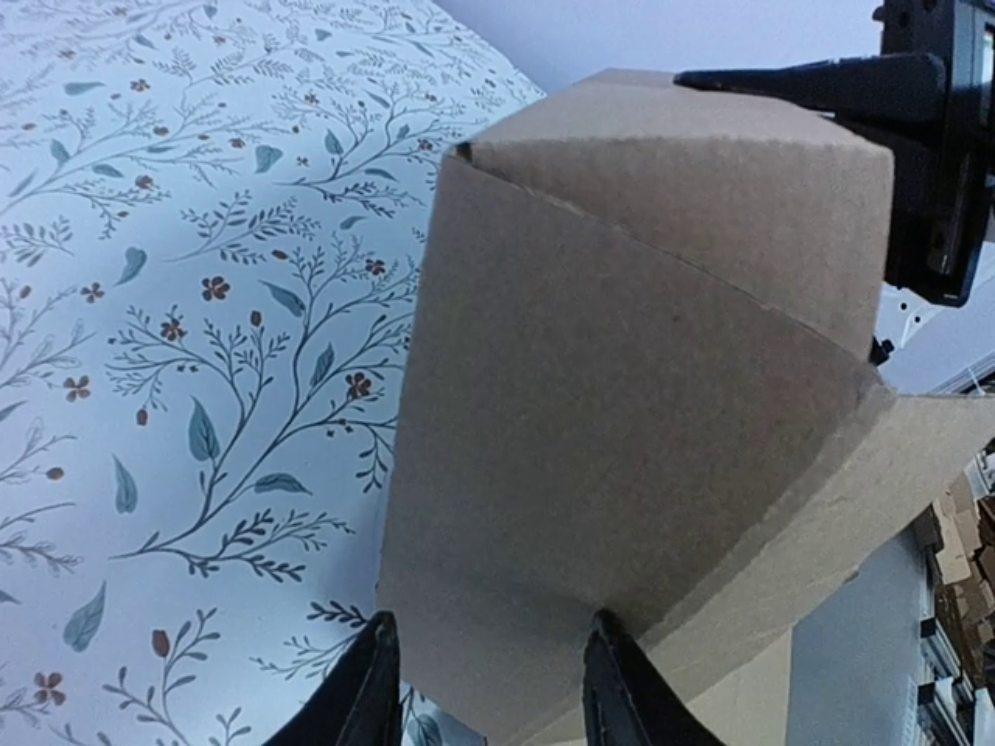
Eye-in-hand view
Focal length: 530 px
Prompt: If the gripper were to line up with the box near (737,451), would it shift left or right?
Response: Right

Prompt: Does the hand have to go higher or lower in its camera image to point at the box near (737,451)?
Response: Up

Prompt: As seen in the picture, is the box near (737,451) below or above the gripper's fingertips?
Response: Above

